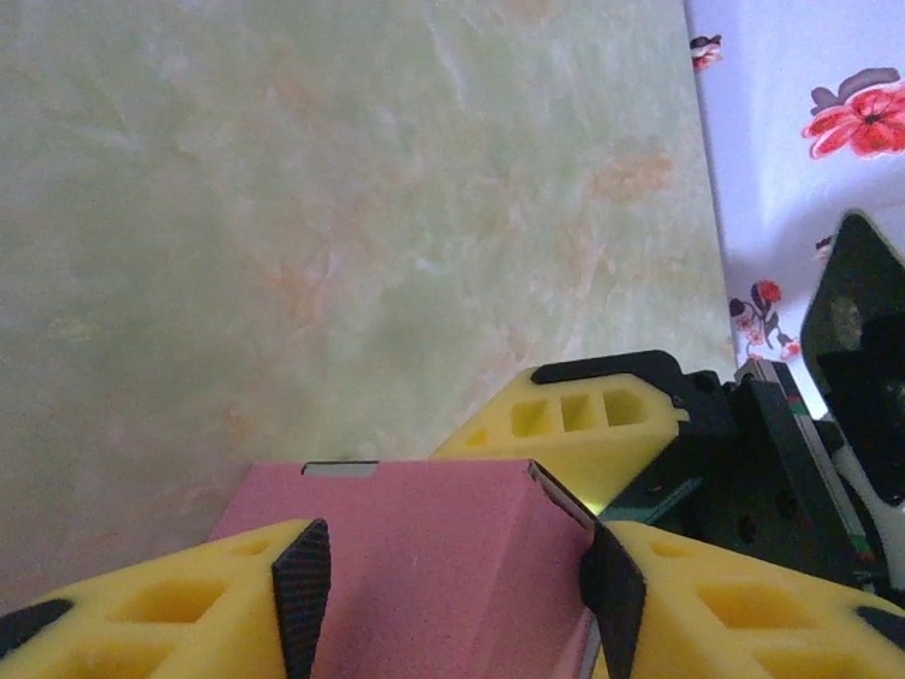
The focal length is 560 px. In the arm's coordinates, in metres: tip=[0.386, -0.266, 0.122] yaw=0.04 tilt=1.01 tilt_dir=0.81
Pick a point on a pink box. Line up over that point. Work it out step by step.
Pink box: at (457, 555)
Spot straight below the gripper: (458, 512)
Offset right in the image ≈ 0.001 m
Offset up in the image ≈ -0.008 m
Image right, in the arm's axes = (cos(yaw), sin(yaw)) = (cos(0.04), sin(0.04)) = (0.999, 0.040)
Image up, in the arm's axes = (-sin(yaw), cos(yaw)) = (-0.040, 0.999)
Move = offset right * image right + offset up * image up = 0.001 * (0.999, 0.040) + (-0.008) * (-0.040, 0.999) = (0.001, -0.008) m
Target = tip + move = (0.386, -0.266) + (0.001, -0.008) = (0.387, -0.274) m
Length of the move = sqrt(0.001^2 + (-0.008)^2) = 0.008 m
Lined up to begin with (within 0.02 m)? 0.008 < 0.02, so yes
